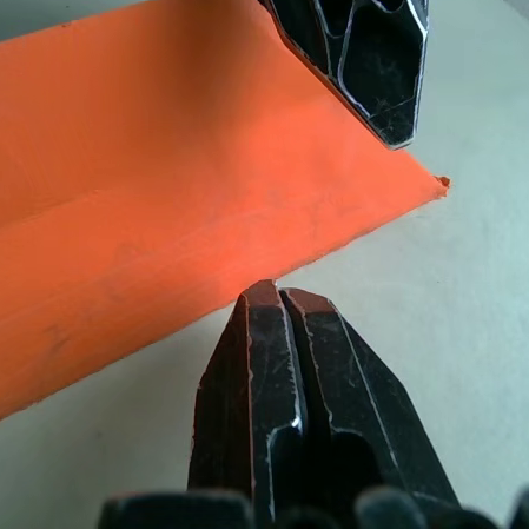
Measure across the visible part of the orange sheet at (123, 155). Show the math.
Actual size ≈ 7.2 cm
Endpoints: (58, 26), (203, 313)
Size in pixels = √((203 − 58)² + (313 − 26)²) = 322 px
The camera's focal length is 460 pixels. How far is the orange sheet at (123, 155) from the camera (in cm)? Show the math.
Distance = focal length × actual size ÷ size in pixels = 460 × 7.2 ÷ 322 = 10.3 cm
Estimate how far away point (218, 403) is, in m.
0.065
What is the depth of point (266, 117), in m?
0.128
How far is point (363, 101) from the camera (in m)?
0.092
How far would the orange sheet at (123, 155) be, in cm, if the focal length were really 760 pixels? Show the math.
Distance = focal length × actual size ÷ size in pixels = 760 × 7.2 ÷ 322 = 17.0 cm
